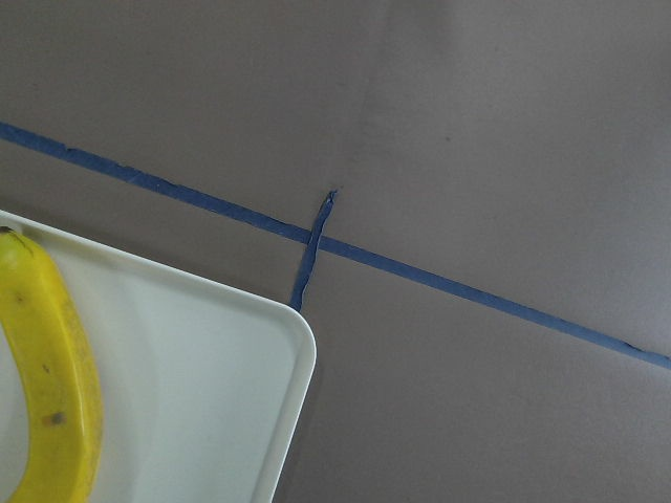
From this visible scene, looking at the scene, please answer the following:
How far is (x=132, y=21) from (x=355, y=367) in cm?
27.7

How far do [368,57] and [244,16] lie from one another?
9.4 cm

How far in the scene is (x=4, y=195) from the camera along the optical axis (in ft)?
0.954

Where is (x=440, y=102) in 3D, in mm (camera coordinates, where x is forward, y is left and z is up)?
(382, -82, 119)

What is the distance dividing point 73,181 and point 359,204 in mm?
188

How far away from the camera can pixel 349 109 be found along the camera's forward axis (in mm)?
359

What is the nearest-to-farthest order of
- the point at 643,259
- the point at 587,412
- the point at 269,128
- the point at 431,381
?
1. the point at 269,128
2. the point at 431,381
3. the point at 587,412
4. the point at 643,259

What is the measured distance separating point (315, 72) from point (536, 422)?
31.9 centimetres

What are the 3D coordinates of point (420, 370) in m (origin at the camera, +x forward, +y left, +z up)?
(0.361, -0.063, -0.086)

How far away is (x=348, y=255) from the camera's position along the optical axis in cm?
35.1

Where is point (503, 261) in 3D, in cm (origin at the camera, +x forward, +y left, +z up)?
(38.8, -13.3, -0.6)

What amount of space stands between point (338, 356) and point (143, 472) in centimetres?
14.2

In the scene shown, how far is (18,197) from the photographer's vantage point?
29.3 centimetres

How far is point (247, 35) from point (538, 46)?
24.5cm

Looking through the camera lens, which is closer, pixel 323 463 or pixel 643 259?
pixel 323 463

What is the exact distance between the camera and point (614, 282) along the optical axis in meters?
0.419

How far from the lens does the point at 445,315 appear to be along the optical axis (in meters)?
0.370

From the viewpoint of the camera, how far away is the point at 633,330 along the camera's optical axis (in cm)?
42.1

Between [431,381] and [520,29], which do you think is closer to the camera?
[431,381]

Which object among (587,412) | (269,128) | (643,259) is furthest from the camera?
(643,259)

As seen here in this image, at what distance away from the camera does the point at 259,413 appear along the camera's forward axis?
32.1cm

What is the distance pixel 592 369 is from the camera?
405 mm

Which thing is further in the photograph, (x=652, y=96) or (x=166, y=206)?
(x=652, y=96)
